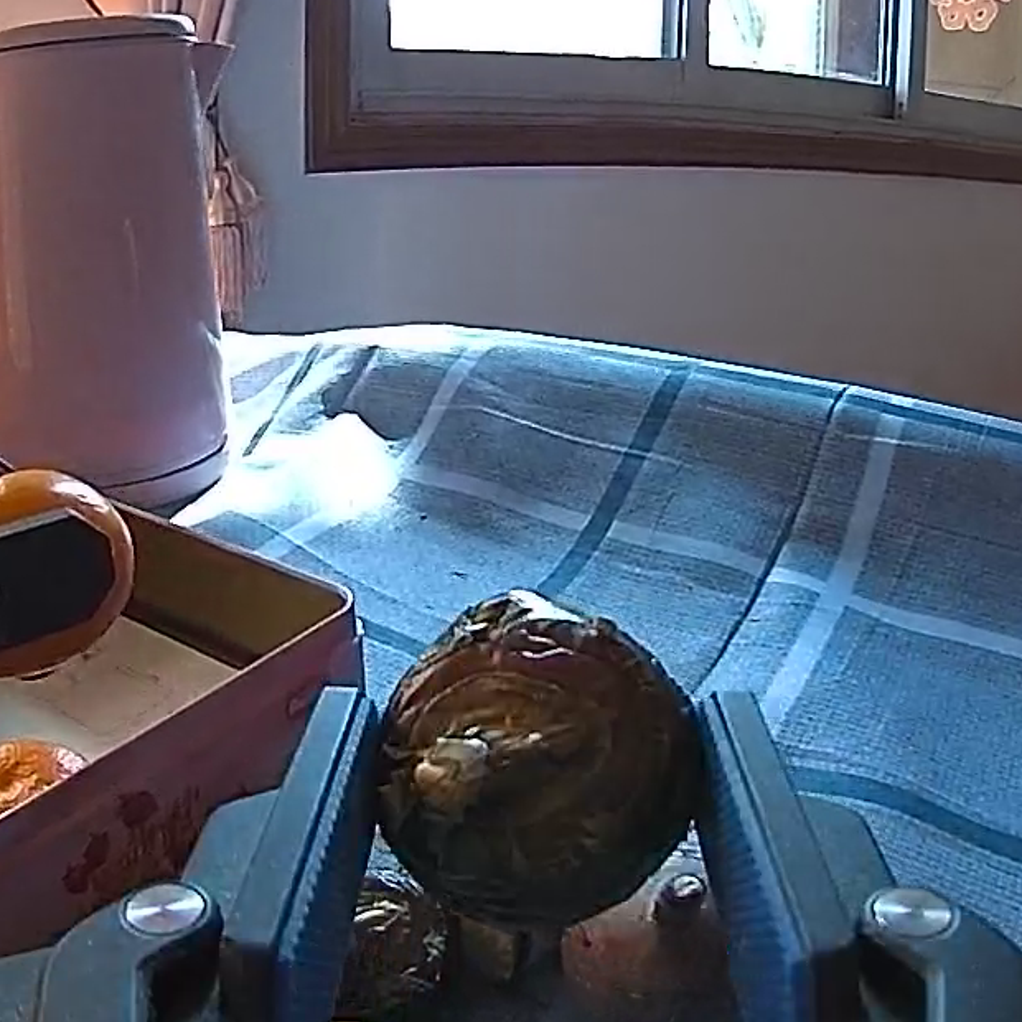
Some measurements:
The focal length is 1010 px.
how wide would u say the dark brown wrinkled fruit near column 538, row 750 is About 3.6 cm.
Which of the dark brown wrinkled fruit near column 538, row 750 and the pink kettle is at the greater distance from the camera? The pink kettle.
